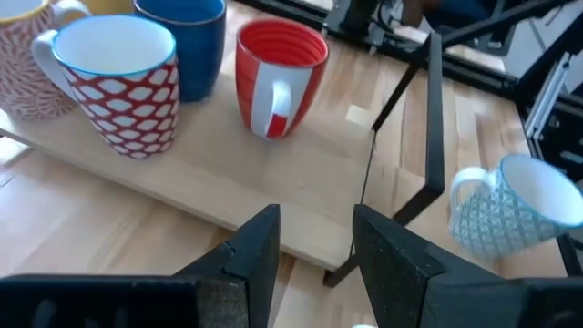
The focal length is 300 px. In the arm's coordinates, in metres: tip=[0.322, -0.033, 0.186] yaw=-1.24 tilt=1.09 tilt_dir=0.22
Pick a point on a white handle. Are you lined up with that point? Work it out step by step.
White handle: at (39, 50)
Spot straight below the gripper: below the image
Gap right in the image ~ -0.203 m
Gap up in the image ~ 0.163 m
Image right, in the arm's axes = (cos(yaw), sin(yaw)) = (cos(-1.24), sin(-1.24)) = (0.325, -0.946)
Image up, in the arm's axes = (-sin(yaw), cos(yaw)) = (0.946, 0.325)
Move = gap right * image right + gap up * image up = -0.203 * (0.325, -0.946) + 0.163 * (0.946, 0.325) = (0.088, 0.245) m
New position = tip + move = (0.322, -0.033) + (0.088, 0.245) = (0.410, 0.212) m
Length of the move = sqrt(0.088**2 + 0.245**2) = 0.260 m
Lined up (within 0.02 m)? 0.260 >= 0.02, so no
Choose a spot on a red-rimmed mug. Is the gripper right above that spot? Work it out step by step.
Red-rimmed mug: at (282, 49)
Spot straight below the gripper: below the image
Gap right in the image ~ -0.011 m
Gap up in the image ~ 0.245 m
Image right, in the arm's axes = (cos(yaw), sin(yaw)) = (cos(-1.24), sin(-1.24)) = (0.325, -0.946)
Image up, in the arm's axes = (-sin(yaw), cos(yaw)) = (0.946, 0.325)
Move = gap right * image right + gap up * image up = -0.011 * (0.325, -0.946) + 0.245 * (0.946, 0.325) = (0.228, 0.090) m
New position = tip + move = (0.322, -0.033) + (0.228, 0.090) = (0.550, 0.057) m
Length of the move = sqrt(0.228**2 + 0.090**2) = 0.245 m
Lined up (within 0.02 m)? 0.245 >= 0.02, so no
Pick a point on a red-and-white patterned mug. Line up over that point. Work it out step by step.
Red-and-white patterned mug: at (106, 58)
Spot straight below the gripper: below the image
Gap right in the image ~ -0.148 m
Gap up in the image ~ 0.153 m
Image right, in the arm's axes = (cos(yaw), sin(yaw)) = (cos(-1.24), sin(-1.24)) = (0.325, -0.946)
Image up, in the arm's axes = (-sin(yaw), cos(yaw)) = (0.946, 0.325)
Move = gap right * image right + gap up * image up = -0.148 * (0.325, -0.946) + 0.153 * (0.946, 0.325) = (0.097, 0.190) m
New position = tip + move = (0.322, -0.033) + (0.097, 0.190) = (0.419, 0.157) m
Length of the move = sqrt(0.097**2 + 0.190**2) = 0.213 m
Lined up to begin with (within 0.02 m)? 0.213 >= 0.02, so no
